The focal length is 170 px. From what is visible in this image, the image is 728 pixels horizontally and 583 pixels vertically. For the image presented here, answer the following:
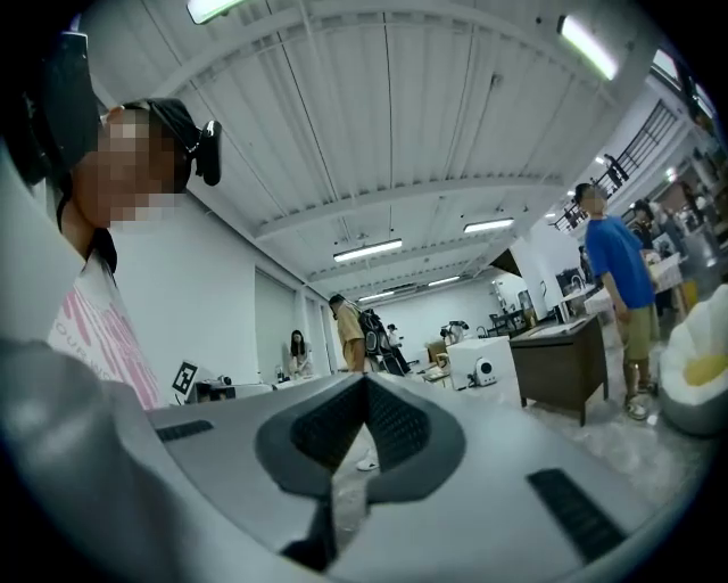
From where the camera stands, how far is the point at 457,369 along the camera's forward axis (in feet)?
9.009

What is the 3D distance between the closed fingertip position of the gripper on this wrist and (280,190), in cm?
207.6

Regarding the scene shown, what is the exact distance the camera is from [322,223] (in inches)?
88.88

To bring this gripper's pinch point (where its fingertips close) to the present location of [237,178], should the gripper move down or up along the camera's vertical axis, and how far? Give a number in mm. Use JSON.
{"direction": "up", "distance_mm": 1135}

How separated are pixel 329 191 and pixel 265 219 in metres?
0.875

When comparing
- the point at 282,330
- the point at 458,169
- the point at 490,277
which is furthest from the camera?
the point at 490,277

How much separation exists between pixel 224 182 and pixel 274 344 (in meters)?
2.171

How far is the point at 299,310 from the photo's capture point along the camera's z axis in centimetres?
328.4

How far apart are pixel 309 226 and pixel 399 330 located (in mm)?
3580

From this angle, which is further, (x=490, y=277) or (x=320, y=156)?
(x=490, y=277)

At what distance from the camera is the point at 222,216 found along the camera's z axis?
1.452 metres

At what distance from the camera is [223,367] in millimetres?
1193

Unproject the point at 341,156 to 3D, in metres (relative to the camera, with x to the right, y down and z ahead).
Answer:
(-0.246, -1.281, 1.428)

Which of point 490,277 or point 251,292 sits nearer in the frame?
point 251,292

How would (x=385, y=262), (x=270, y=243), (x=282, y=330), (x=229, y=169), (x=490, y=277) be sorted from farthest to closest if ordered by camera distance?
(x=490, y=277) > (x=385, y=262) > (x=282, y=330) > (x=270, y=243) > (x=229, y=169)

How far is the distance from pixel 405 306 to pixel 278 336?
11.236 feet

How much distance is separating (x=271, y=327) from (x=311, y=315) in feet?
4.467

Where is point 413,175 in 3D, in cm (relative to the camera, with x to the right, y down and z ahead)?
(55.1, -133.0, 179.4)

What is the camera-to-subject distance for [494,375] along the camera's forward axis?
2044 millimetres

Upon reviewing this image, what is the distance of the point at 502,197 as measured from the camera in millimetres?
2330

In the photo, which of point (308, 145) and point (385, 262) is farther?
point (385, 262)

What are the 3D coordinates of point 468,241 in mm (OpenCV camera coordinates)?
(2268, -1032, 3472)

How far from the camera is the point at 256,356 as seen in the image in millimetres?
1667

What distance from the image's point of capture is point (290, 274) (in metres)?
3.123

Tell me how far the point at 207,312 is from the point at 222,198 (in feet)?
3.925

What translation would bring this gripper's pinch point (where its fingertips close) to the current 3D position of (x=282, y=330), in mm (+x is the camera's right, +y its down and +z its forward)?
(-1393, 659, 2533)

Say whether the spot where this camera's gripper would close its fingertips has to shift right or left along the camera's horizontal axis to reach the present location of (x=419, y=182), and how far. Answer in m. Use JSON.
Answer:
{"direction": "right", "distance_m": 0.657}
